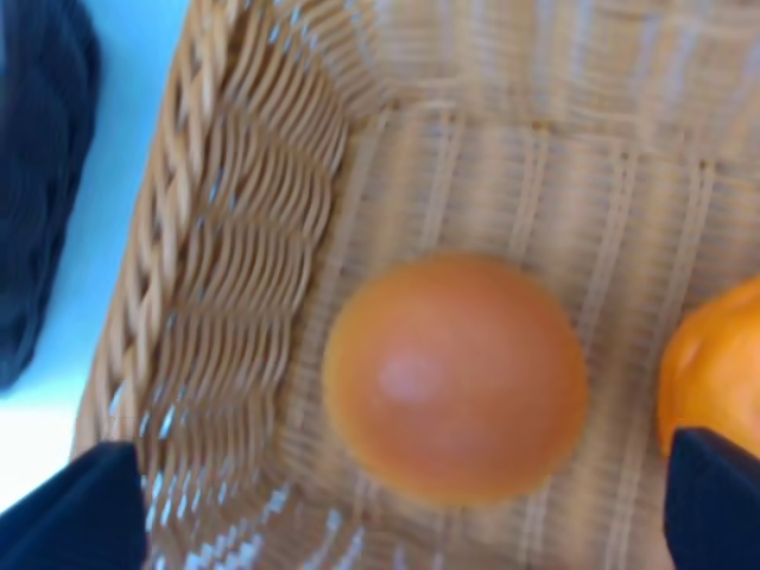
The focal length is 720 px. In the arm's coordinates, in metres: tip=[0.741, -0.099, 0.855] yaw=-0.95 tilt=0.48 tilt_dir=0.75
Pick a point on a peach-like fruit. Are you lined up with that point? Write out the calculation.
Peach-like fruit: pixel (455, 379)
Spot straight below the gripper: (400, 425)
Gap right in the image ≈ 0.013 m
Gap up in the image ≈ 0.012 m
Image right, in the arm's axes = (cos(yaw), sin(yaw)) = (cos(-0.95), sin(-0.95)) = (0.582, -0.813)
Image up, in the arm's axes = (-sin(yaw), cos(yaw)) = (0.813, 0.582)
Move = gap right × image right + gap up × image up = 0.013 × (0.582, -0.813) + 0.012 × (0.813, 0.582) = (0.017, -0.004) m
Target = tip + move = (0.741, -0.099) + (0.017, -0.004) = (0.758, -0.103) m
Distance to move = √(0.017² + (-0.004)²) = 0.017 m
Lined up (within 0.02 m)? 0.017 < 0.02, so yes
